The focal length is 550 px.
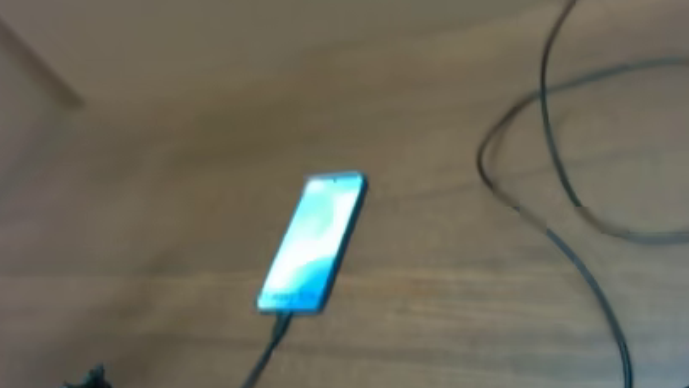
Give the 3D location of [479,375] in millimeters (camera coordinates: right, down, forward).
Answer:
(97, 130, 381)

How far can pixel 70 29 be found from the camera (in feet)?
3.168

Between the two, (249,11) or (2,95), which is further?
(2,95)

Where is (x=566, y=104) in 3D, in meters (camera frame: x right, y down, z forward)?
(0.216, -0.087, 0.515)

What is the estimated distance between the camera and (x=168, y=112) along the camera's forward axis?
934 mm

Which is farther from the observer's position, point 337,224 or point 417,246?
point 337,224

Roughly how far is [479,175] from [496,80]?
0.456 ft

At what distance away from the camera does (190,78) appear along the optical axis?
3.142ft

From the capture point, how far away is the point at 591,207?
425 mm

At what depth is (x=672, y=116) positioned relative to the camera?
445 mm

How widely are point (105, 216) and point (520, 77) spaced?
584mm

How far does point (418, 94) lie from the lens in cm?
64.0

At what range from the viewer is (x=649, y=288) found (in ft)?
1.182

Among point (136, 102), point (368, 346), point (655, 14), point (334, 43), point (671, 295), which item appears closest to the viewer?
point (671, 295)

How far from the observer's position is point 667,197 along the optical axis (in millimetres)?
397

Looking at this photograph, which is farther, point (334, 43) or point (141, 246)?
point (334, 43)

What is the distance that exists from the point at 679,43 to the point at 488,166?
0.721ft

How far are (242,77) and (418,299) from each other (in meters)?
0.562

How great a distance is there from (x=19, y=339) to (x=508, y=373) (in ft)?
1.964

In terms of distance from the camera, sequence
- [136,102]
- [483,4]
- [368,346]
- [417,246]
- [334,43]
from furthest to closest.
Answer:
[136,102] > [334,43] > [483,4] > [417,246] > [368,346]

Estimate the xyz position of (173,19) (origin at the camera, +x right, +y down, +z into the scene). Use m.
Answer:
(-0.255, -0.263, 0.871)

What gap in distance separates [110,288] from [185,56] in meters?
0.413

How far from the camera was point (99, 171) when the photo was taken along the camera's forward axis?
0.904m
